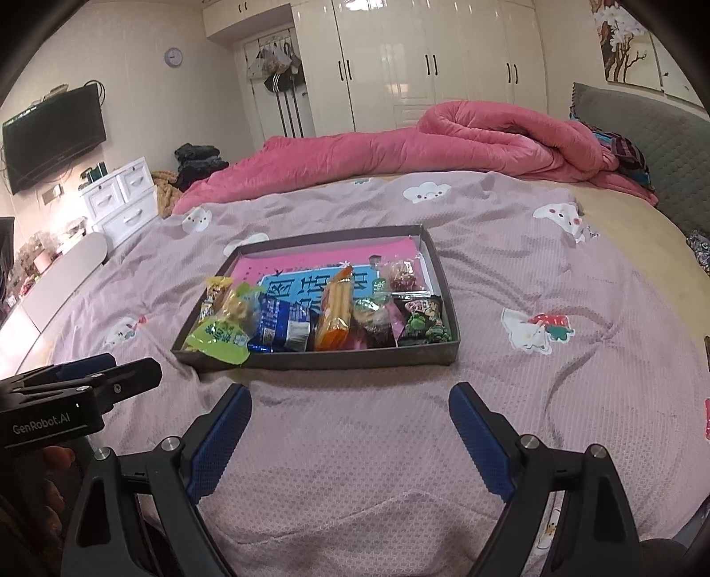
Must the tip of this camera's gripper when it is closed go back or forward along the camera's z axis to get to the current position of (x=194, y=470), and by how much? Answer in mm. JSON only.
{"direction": "back", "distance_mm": 70}

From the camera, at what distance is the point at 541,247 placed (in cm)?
31.7

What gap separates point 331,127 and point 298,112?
0.846m

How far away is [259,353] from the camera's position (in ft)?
0.781

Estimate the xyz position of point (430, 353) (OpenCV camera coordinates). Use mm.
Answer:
(68, 37, 226)

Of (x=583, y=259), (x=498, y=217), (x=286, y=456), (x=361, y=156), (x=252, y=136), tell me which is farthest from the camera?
(x=252, y=136)

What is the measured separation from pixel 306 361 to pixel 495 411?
16.8 cm

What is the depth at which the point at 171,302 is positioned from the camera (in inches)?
15.20

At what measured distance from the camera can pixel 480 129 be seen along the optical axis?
733 millimetres

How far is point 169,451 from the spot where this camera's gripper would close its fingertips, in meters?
0.089

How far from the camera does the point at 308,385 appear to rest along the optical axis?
0.802ft

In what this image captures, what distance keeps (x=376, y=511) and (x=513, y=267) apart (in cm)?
32.0

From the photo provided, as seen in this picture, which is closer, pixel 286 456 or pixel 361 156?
pixel 286 456

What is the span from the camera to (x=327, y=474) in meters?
0.177

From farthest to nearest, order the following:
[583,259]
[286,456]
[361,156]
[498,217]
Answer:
[361,156]
[498,217]
[583,259]
[286,456]

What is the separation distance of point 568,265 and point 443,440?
303mm

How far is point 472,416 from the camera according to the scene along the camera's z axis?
8.7 centimetres

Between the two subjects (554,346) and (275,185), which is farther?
(275,185)

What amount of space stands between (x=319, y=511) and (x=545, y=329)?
0.272 meters

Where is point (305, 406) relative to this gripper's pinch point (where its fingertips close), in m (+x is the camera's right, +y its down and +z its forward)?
(-0.042, 0.048, 0.099)

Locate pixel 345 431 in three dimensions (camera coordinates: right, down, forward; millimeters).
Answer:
(-5, 98, 205)

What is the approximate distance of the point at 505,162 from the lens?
636 millimetres

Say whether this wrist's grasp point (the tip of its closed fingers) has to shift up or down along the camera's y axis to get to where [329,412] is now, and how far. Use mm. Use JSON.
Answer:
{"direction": "down", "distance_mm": 50}

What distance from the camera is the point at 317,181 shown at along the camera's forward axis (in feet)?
2.407

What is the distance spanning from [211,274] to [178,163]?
2232mm

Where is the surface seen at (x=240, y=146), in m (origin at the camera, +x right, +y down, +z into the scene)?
(-1.333, -1.961, 2.629)
